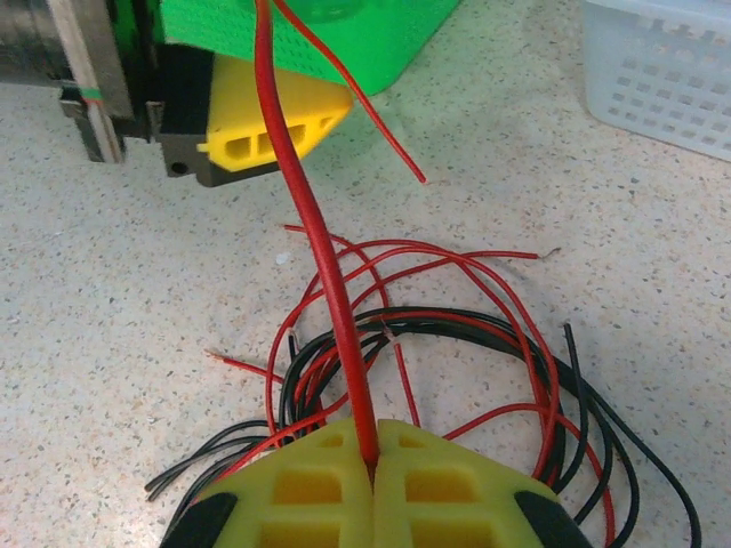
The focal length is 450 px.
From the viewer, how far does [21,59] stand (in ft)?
0.423

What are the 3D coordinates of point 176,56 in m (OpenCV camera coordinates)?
(-0.078, -0.091, 0.182)

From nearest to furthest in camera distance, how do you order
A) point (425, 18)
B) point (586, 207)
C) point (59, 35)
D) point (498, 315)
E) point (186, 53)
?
point (59, 35)
point (186, 53)
point (498, 315)
point (586, 207)
point (425, 18)

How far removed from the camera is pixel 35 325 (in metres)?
0.290

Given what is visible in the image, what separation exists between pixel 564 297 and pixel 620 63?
0.123 meters

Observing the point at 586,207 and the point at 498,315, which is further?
the point at 586,207

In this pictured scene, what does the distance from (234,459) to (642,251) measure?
246 millimetres

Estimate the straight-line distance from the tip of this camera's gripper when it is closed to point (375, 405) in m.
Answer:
0.142

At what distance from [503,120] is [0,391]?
0.365 metres

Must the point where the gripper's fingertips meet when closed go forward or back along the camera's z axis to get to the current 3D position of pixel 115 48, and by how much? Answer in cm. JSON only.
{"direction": "forward", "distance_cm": 3.1}

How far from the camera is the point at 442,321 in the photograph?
0.238 meters

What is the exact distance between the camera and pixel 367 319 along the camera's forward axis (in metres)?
0.247

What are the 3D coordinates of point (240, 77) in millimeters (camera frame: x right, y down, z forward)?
(-52, -82, 181)

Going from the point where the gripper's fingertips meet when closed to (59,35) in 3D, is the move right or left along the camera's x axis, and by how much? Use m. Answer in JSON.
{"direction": "left", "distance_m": 0.087}

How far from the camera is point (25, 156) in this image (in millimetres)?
370

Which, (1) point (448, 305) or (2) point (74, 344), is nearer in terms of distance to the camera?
(1) point (448, 305)

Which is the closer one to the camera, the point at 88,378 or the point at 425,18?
the point at 88,378

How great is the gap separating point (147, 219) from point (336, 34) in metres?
0.180

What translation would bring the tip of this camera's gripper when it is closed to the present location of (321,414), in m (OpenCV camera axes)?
(-0.024, 0.033, 0.129)

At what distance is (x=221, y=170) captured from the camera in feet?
0.566

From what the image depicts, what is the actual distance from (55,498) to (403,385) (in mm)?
196

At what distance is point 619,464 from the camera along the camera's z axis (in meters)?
0.202

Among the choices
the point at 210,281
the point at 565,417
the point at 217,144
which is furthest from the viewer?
the point at 210,281

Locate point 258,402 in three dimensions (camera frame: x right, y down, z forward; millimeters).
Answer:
(-59, 67, 243)

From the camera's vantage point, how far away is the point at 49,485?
0.240 metres

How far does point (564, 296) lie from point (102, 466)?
268 millimetres

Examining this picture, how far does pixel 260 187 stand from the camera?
31.1 cm
